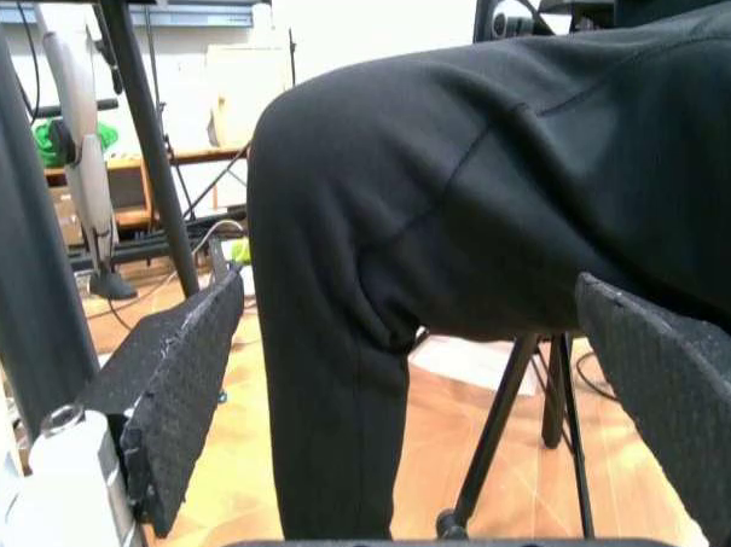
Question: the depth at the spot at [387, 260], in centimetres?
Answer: 30.8 cm

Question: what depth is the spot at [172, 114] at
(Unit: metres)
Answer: 2.210 m

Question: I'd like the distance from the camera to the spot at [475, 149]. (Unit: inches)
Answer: 11.6 in

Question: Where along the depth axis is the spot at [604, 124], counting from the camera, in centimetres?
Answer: 28.6 cm

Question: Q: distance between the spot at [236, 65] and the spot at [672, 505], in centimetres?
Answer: 219.4 cm

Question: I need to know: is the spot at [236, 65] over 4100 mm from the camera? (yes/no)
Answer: no

